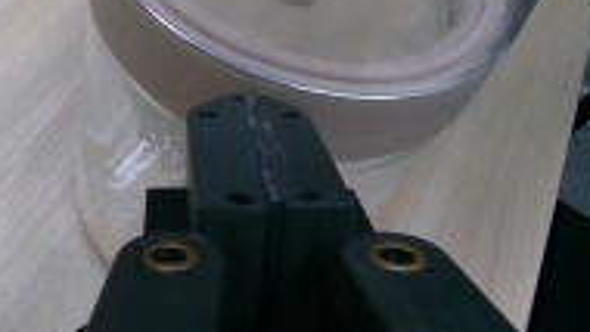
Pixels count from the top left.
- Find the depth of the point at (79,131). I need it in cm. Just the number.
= 19.5
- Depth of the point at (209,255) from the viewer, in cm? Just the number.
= 7.6
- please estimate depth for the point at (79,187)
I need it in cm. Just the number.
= 18.3
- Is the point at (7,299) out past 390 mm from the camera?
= no
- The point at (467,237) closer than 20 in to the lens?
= yes
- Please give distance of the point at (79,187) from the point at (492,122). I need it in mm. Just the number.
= 146
